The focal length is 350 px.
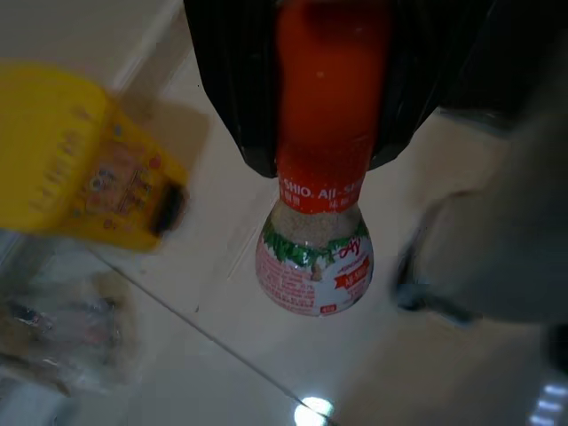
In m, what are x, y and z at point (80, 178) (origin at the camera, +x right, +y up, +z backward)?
(-0.230, 0.045, -0.397)

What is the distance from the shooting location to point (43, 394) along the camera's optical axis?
0.562 meters

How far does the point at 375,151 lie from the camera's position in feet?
0.270

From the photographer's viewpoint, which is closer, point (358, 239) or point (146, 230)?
point (358, 239)

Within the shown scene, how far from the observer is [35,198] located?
380mm

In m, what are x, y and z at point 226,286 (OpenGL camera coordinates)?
(-0.096, -0.114, -0.595)

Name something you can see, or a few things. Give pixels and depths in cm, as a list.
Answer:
- red-and-green label [316,265]: 10.2 cm

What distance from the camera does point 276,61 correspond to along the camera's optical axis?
6.7cm

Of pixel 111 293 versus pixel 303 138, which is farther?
pixel 111 293

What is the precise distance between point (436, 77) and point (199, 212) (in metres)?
0.597

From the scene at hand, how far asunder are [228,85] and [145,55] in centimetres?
66.5

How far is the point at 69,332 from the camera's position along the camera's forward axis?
534mm

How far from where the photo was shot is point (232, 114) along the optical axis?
0.071m

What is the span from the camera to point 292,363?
21.54 inches

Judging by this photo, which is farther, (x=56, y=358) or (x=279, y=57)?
(x=56, y=358)

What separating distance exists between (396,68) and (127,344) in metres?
0.635

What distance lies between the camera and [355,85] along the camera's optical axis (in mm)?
66

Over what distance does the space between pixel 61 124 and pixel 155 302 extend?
1.068 feet
